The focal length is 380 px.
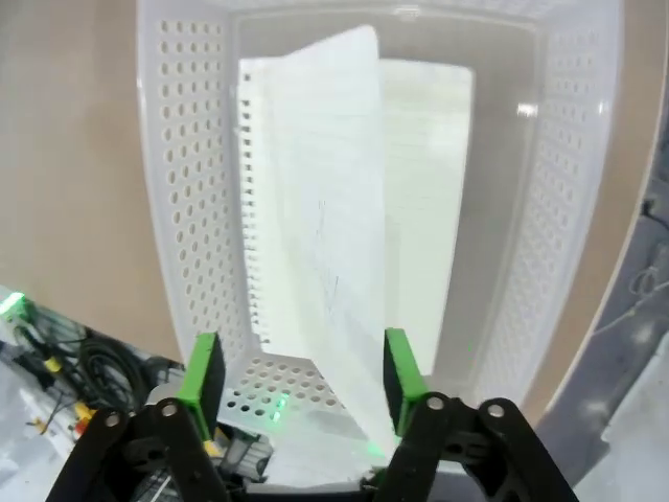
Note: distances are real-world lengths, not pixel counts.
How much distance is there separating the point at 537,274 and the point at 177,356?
0.34 meters

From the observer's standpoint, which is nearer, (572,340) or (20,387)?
(572,340)

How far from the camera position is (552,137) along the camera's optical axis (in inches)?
6.48

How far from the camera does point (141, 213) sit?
290mm

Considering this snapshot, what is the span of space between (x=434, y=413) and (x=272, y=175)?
186 mm

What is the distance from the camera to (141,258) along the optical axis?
1.028 ft

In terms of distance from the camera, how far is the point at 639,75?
0.500 feet

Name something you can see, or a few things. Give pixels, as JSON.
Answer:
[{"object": "paper", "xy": [325, 209]}]

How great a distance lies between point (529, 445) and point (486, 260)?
0.533 ft

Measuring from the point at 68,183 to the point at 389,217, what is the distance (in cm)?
30.5

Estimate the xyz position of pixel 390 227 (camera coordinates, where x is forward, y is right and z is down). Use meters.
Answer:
(0.239, 0.035, -0.021)

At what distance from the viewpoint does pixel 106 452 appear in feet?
0.26

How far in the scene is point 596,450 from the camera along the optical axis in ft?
4.61

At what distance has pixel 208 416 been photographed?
0.11m

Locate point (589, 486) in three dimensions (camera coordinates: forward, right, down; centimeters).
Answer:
(129.5, 122.8, 109.7)

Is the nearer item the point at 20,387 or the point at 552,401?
the point at 552,401

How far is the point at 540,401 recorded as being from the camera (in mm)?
270

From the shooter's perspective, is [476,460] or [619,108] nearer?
[476,460]
